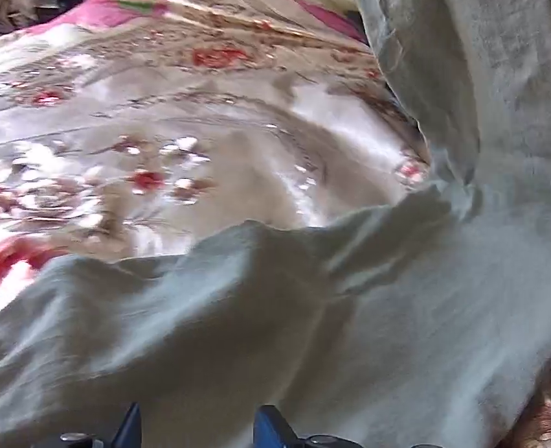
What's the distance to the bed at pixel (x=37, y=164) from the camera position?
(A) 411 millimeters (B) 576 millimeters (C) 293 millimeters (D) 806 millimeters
A
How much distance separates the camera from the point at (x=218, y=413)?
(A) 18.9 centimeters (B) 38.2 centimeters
A
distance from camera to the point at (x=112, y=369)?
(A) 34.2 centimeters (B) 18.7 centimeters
B
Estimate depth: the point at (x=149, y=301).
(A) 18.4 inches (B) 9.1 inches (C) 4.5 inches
B
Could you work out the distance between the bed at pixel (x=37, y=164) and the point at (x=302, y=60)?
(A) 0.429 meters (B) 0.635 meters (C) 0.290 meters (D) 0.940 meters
A
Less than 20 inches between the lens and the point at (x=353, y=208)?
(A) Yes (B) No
A
